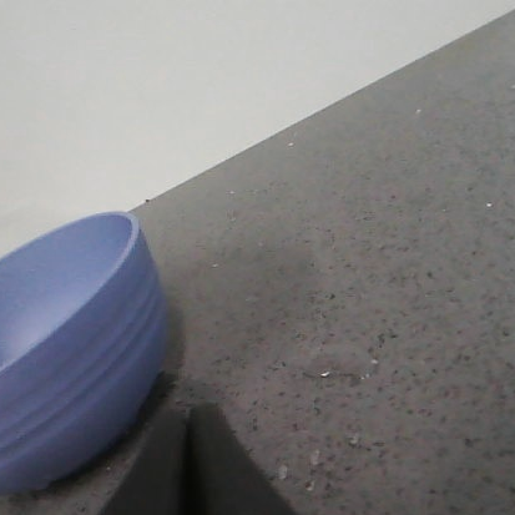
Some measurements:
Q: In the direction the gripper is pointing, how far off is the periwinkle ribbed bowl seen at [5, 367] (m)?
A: Close to 0.078 m.
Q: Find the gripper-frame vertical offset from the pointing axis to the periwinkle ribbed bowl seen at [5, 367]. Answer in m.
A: The gripper should go 0.023 m down.
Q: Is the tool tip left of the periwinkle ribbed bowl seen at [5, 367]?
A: Nope
